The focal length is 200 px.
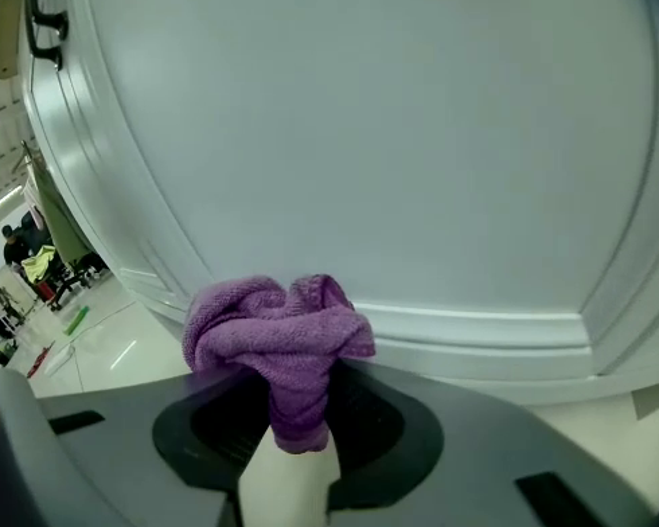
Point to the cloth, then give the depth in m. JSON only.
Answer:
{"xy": [281, 330], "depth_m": 0.081}

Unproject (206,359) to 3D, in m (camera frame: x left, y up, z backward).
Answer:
(0.056, -0.046, -0.079)

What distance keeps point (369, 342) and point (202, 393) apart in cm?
7.2

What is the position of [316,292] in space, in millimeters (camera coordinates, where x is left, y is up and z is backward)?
(6, -13, -93)

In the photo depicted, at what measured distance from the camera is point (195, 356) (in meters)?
0.08

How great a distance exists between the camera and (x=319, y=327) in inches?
3.24

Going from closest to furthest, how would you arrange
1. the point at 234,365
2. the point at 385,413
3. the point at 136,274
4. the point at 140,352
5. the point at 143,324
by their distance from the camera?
the point at 385,413 → the point at 234,365 → the point at 136,274 → the point at 140,352 → the point at 143,324

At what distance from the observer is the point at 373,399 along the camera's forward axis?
70 mm

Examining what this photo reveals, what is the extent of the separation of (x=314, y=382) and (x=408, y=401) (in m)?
0.04

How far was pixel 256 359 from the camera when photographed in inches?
3.24

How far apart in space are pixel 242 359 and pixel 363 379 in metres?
0.05

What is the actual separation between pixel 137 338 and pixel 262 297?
740mm

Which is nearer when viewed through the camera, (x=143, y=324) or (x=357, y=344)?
(x=357, y=344)

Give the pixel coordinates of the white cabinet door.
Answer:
[404, 114]

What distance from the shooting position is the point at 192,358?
0.08 metres

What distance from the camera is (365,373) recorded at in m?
0.08

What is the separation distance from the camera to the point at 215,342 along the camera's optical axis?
7.8 cm

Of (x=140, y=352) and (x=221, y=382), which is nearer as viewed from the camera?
(x=221, y=382)

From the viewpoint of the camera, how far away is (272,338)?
79 millimetres
